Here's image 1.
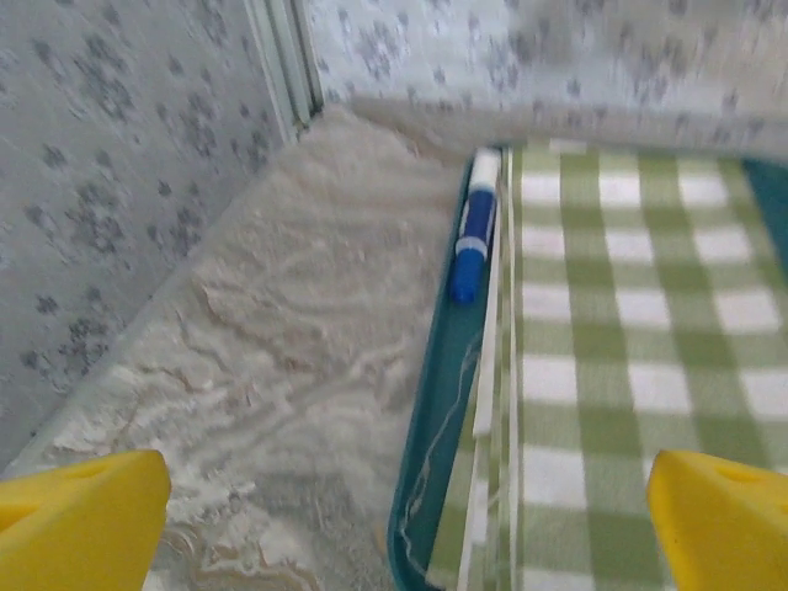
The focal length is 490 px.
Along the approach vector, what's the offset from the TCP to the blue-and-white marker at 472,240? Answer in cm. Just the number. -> 20.2
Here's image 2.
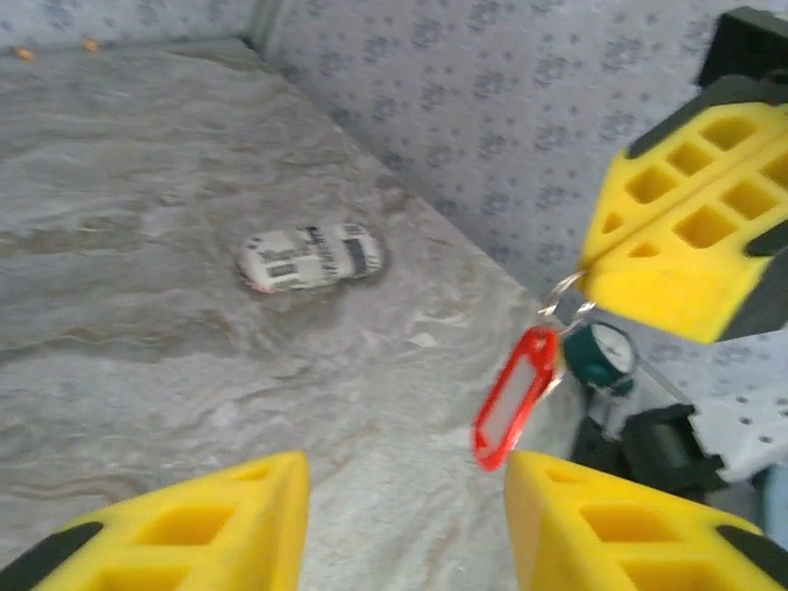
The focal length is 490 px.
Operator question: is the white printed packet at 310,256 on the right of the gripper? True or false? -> false
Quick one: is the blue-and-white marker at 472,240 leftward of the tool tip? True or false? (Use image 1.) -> false
